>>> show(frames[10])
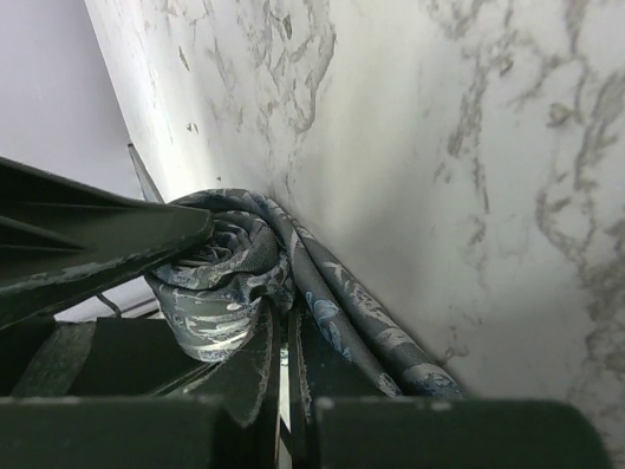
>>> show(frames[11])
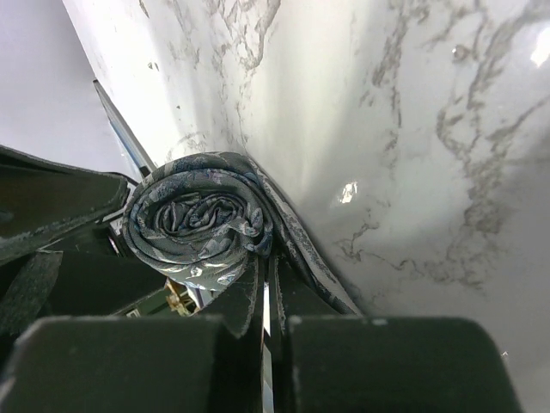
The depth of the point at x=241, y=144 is 14.0 centimetres.
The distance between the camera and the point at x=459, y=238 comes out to 6.7 centimetres.
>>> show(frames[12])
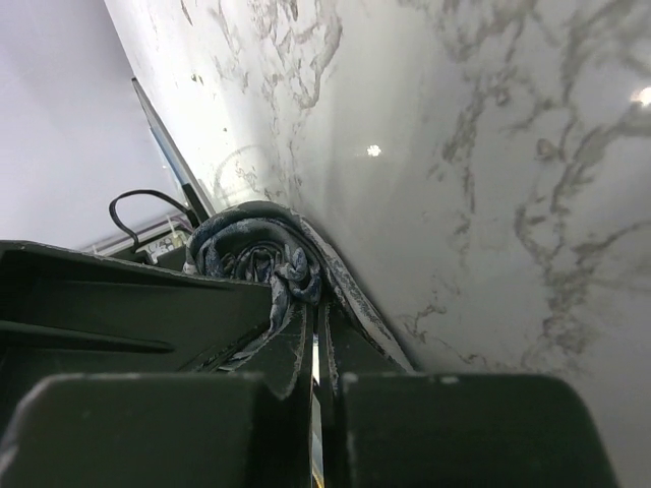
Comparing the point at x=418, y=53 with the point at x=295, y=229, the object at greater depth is the point at x=295, y=229.
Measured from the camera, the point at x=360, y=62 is 7.5 centimetres away.
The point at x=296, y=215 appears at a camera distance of 13.9 centimetres.
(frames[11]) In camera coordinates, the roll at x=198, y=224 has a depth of 13.3 centimetres.
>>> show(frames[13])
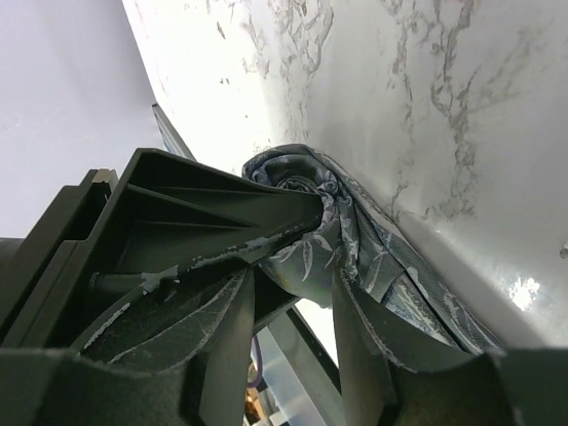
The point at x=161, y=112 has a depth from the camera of 61.7 centimetres.
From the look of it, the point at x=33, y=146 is 60.5 centimetres from the camera.
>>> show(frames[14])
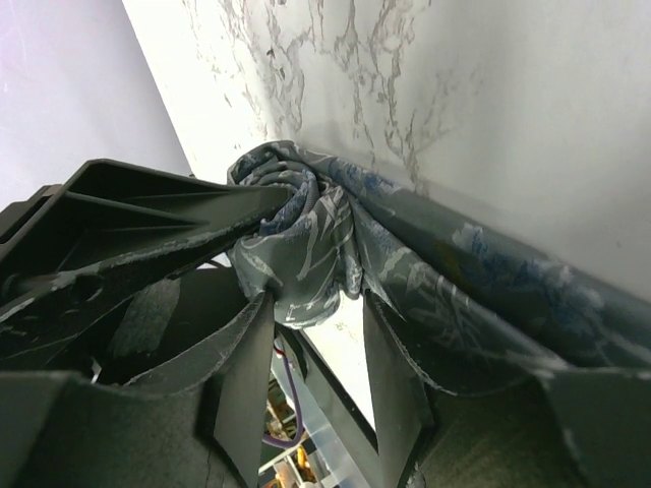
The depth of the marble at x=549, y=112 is 6.7 centimetres.
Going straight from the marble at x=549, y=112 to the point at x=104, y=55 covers 60.9 centimetres.
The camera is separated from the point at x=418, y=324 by 12.4 centimetres.
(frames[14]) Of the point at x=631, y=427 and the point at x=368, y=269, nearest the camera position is the point at x=631, y=427.
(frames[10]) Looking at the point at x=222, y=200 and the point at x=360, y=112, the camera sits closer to the point at x=360, y=112.
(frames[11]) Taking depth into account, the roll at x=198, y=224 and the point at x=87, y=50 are 43.2 centimetres apart.
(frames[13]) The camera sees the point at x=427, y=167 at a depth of 12.1 centimetres.
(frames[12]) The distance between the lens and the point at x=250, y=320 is 12.5 centimetres.
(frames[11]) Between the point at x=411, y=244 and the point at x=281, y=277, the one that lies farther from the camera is the point at x=281, y=277.
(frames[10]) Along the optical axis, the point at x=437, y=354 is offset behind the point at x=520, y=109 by 3.7 centimetres.
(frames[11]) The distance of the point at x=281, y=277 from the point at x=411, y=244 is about 4.2 centimetres.
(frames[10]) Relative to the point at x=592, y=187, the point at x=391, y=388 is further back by 4.1 centimetres.
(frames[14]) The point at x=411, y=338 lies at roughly 9.7 centimetres from the camera.
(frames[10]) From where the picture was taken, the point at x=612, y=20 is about 4.3 centimetres away.
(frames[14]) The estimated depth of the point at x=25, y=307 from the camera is 10.0 centimetres.
